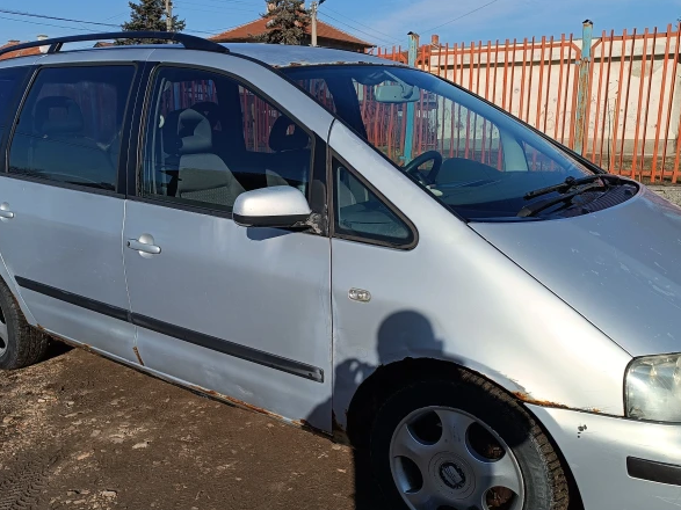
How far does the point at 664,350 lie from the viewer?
6.67 ft

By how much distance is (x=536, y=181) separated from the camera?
297cm

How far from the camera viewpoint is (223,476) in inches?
121

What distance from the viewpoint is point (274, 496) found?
9.56ft

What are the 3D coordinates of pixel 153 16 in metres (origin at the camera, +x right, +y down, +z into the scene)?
(-10.88, -13.88, 41.45)

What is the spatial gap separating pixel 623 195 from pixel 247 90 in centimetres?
167

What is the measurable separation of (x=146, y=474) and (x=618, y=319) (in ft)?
7.00

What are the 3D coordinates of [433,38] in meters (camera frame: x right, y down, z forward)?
(1.36, -3.17, 10.44)

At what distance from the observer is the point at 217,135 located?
3.09m

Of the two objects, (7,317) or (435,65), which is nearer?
(7,317)

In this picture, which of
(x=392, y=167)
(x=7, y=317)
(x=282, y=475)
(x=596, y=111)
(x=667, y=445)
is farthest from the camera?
(x=596, y=111)

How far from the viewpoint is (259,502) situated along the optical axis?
9.43ft

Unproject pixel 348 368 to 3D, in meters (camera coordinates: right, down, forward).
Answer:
(0.03, 0.41, 2.54)

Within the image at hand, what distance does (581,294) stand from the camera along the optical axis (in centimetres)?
214

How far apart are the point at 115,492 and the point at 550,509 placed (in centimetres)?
181

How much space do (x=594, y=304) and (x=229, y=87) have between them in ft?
5.77

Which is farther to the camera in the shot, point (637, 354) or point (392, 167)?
point (392, 167)

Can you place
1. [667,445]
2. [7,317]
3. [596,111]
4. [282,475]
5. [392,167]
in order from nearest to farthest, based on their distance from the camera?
[667,445], [392,167], [282,475], [7,317], [596,111]

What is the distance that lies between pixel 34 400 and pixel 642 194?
335cm

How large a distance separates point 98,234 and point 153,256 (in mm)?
401

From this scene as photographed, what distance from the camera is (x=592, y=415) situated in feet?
6.76

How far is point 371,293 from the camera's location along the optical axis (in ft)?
7.97

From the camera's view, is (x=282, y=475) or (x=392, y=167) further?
(x=282, y=475)
